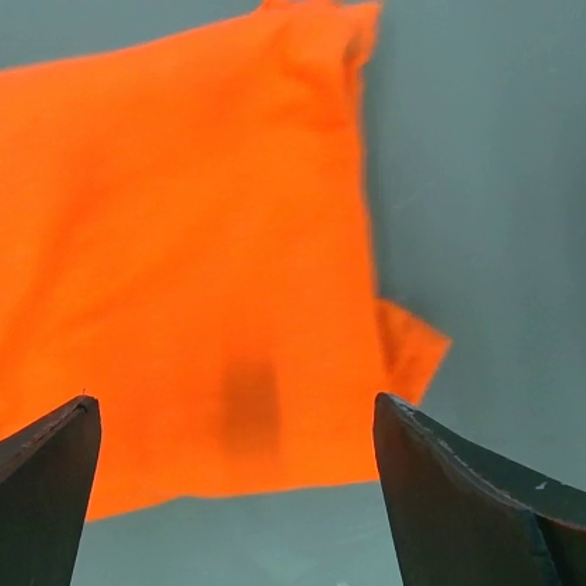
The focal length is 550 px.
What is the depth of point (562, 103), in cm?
25.7
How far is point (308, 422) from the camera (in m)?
0.221
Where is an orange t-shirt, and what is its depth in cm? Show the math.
Pixel: (131, 228)
Opposite edges: (106, 54), (167, 500)
Apparent span = √((167 - 106)² + (500 - 54)²) = 450 px
Actual span ≈ 16.8 cm
Depth = focal length · actual span / apparent span = 550 · 16.8 / 450 = 20.5 cm
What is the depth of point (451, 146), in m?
0.257
